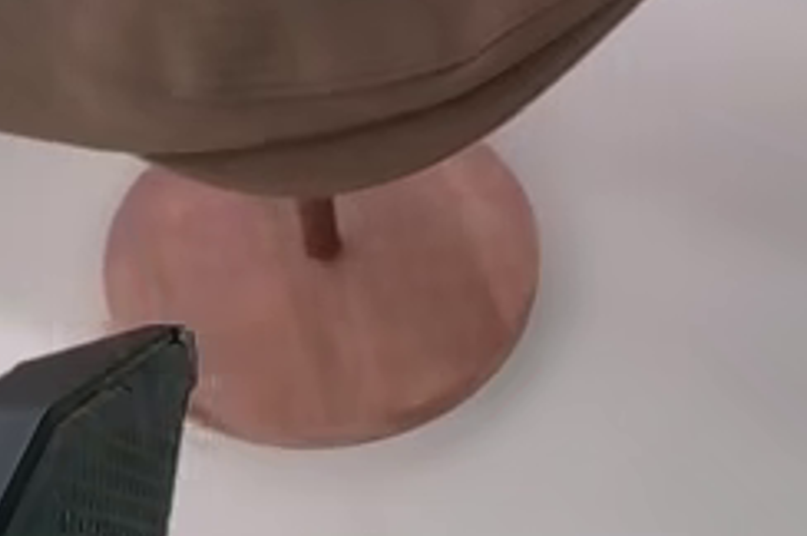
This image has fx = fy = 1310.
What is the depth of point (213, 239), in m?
0.418
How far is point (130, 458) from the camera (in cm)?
9.0
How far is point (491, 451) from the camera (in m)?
0.383
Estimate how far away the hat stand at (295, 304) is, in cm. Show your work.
Real size ≈ 12.9 cm
Endpoints: (115, 317), (534, 287)
Apparent size = √((534 − 115)² + (317 − 287)²) = 420 px
Distance = focal length × real size ÷ apparent size = 1310 × 12.9 ÷ 420 = 40.2 cm
